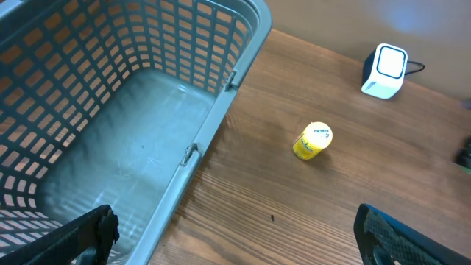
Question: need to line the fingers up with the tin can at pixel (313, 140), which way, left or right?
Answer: My answer: right.

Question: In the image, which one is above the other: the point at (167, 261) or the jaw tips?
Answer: The jaw tips appear above the point at (167, 261) in the image.

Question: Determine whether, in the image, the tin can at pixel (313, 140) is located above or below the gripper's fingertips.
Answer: In the image, the tin can at pixel (313, 140) is above the gripper's fingertips.

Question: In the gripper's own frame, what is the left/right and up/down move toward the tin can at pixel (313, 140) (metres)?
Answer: The gripper should go 0.155 m right and 0.154 m down.

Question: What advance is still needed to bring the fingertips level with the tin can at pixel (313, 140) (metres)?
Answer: Estimated 0.355 m.

